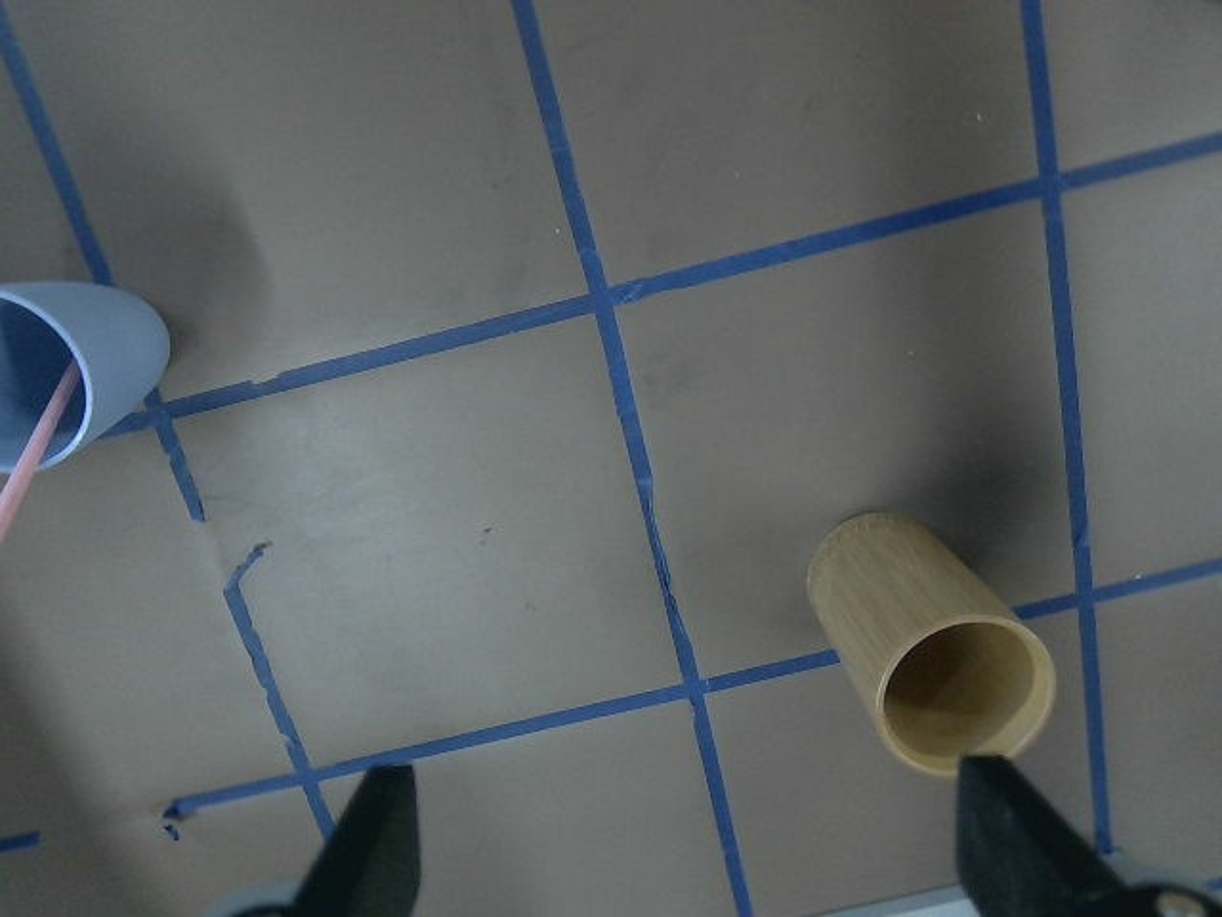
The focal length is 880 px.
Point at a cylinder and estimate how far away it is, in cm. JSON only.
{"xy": [951, 679], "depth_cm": 46.5}
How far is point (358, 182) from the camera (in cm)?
44.4
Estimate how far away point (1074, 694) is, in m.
0.546
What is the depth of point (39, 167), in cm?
43.7
